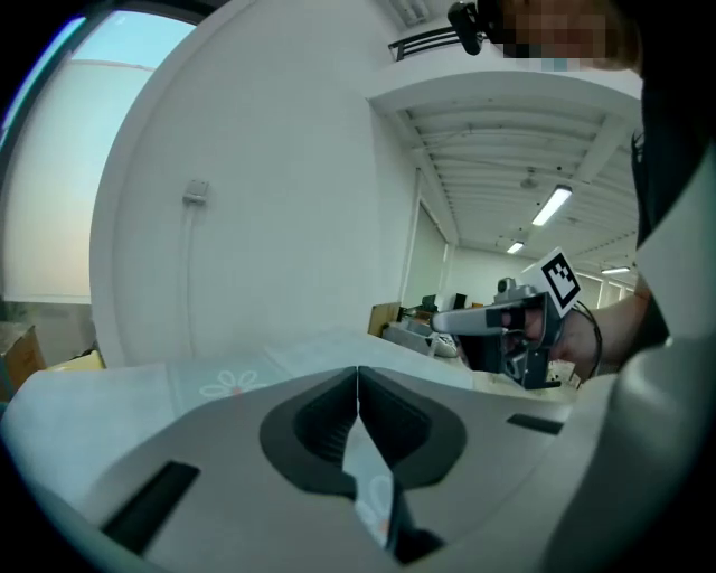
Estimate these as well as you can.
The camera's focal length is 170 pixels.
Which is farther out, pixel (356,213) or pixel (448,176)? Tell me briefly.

My answer is pixel (448,176).

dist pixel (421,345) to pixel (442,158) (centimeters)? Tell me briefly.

It comes to 223 cm.

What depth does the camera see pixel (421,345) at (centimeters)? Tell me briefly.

It's roughly 149 cm from the lens.

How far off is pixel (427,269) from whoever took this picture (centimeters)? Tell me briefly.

It's about 327 cm away.

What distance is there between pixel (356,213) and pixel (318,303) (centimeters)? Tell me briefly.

About 67 cm, straight-line.

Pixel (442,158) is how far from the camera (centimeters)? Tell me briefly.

I'd estimate 170 cm.

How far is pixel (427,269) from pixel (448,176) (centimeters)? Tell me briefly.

About 178 cm, straight-line.

